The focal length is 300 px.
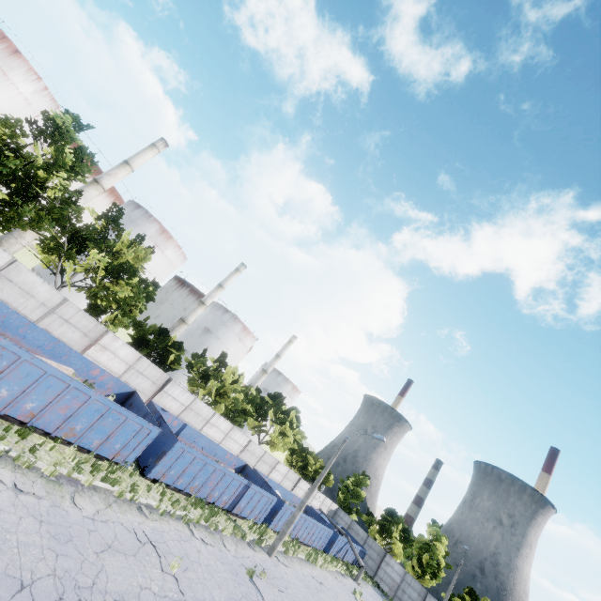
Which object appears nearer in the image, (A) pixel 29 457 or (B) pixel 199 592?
(A) pixel 29 457

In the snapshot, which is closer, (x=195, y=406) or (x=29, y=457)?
(x=29, y=457)

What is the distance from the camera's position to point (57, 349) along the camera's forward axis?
14828 millimetres

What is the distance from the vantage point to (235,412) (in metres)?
34.3

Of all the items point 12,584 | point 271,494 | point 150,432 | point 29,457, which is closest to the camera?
point 12,584

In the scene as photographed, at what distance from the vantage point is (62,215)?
18891 mm

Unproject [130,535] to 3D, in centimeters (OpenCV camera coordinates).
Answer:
(-607, 842, 1076)

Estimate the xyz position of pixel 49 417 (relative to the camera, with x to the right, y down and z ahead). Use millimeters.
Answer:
(-9724, 4526, 11633)

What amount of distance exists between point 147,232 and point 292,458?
39090 millimetres

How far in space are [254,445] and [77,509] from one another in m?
21.6

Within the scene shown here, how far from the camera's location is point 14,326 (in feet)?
44.3

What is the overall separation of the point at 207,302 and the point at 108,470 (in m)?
46.0

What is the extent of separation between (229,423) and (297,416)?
13029 millimetres

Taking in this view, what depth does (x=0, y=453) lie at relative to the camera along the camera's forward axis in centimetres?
918

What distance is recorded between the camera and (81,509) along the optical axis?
32.6 feet

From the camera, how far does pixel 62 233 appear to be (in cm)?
2042

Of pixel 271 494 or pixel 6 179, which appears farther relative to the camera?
pixel 271 494

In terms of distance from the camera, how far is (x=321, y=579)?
76.5 ft

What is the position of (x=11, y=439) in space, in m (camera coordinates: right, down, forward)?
(-9.87, 4.77, 10.27)

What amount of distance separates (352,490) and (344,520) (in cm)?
597

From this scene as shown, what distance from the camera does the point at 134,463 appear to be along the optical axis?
51.7 feet

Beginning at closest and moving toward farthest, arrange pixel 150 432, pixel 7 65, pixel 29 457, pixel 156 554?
1. pixel 29 457
2. pixel 156 554
3. pixel 150 432
4. pixel 7 65

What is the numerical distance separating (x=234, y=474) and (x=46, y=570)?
12.9 metres
